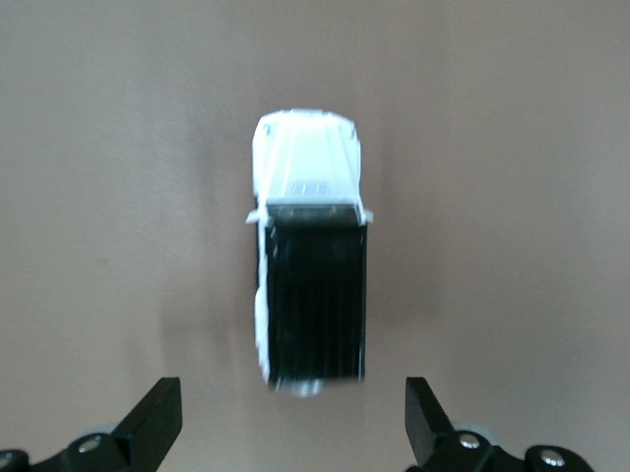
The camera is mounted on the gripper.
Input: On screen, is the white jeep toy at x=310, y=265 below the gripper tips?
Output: no
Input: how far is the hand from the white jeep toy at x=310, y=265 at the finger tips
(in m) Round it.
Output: 0.06 metres
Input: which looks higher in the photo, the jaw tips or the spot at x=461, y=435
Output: the jaw tips
